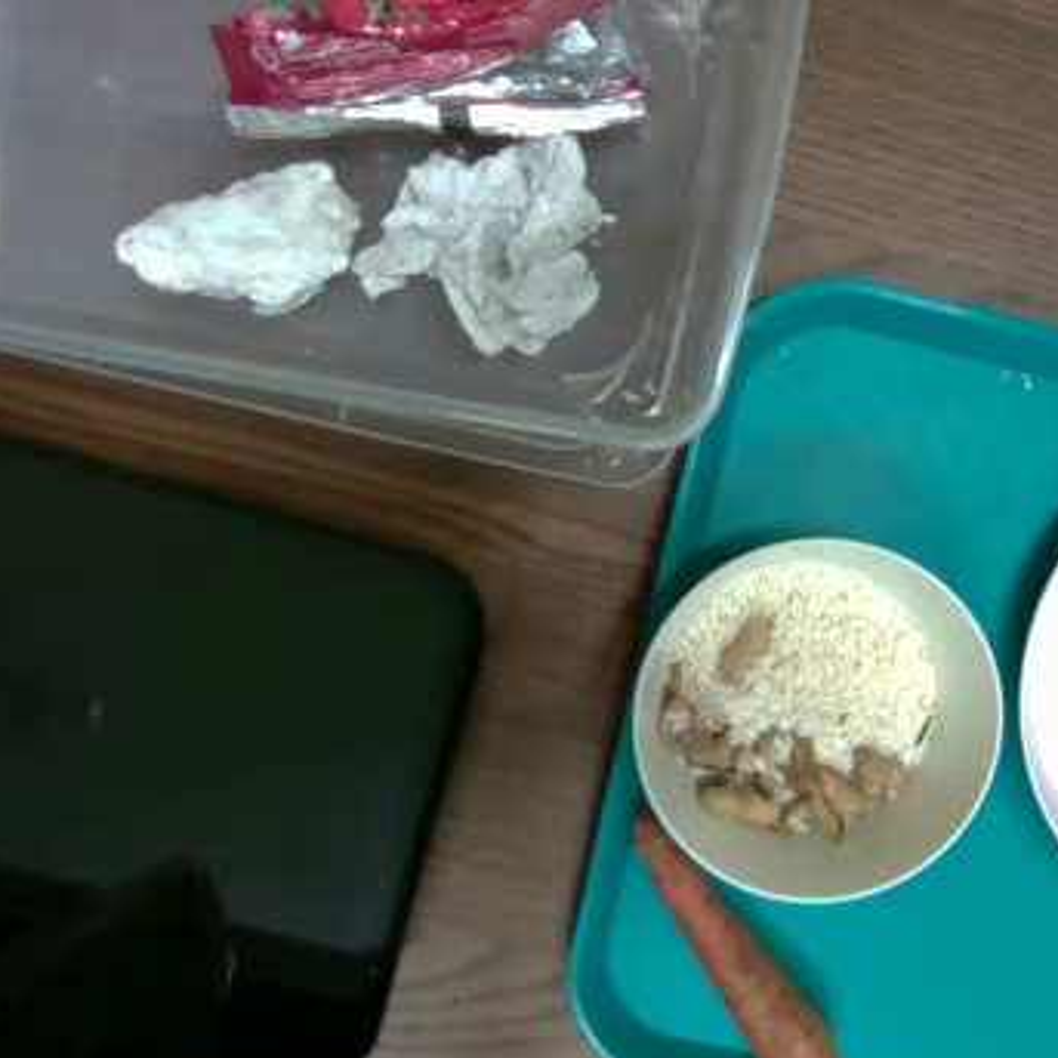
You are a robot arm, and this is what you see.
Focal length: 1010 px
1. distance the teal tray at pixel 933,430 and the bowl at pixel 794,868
162 millimetres
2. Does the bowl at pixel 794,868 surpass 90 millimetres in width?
yep
